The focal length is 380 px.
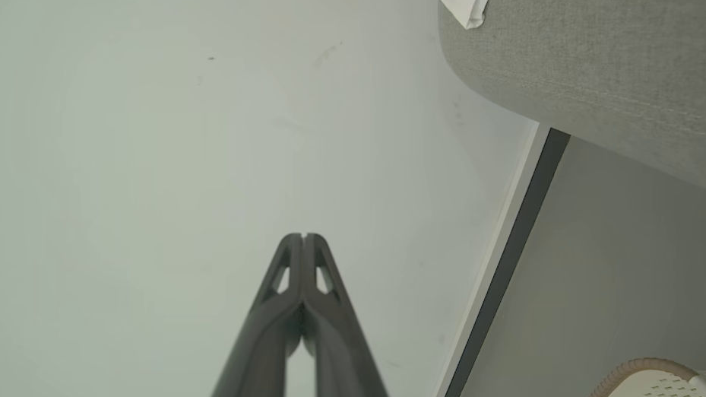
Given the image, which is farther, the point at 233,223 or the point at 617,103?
the point at 233,223

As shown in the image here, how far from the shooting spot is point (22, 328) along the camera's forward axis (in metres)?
0.640

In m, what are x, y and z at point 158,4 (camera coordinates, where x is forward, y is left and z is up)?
(0.490, 0.267, 0.267)

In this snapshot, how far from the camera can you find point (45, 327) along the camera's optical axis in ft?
2.129

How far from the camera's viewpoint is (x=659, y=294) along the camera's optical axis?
51.2 centimetres

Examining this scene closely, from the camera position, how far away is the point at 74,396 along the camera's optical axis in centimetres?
72.7

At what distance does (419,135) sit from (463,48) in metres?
0.257

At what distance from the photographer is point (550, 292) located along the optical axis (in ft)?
2.297

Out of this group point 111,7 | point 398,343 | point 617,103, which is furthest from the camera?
point 398,343

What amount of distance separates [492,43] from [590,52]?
4.32 inches

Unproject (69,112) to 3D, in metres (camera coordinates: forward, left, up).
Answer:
(0.518, 0.430, 0.132)

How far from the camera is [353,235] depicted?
2.220 ft

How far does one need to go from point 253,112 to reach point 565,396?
69.5 cm

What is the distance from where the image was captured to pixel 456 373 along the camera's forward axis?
0.853 m

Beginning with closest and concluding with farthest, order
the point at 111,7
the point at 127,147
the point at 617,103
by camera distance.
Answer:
the point at 617,103 < the point at 111,7 < the point at 127,147

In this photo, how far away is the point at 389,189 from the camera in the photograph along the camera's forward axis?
0.653 m

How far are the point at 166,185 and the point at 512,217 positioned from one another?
2.019 feet

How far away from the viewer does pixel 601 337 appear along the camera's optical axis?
1.930 feet

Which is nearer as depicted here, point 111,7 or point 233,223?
point 111,7

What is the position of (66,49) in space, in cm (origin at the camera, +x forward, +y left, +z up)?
(48.6, 40.7, 21.5)

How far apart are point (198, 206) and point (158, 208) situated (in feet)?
0.227

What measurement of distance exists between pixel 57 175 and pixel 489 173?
723 mm

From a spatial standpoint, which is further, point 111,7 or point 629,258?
point 629,258
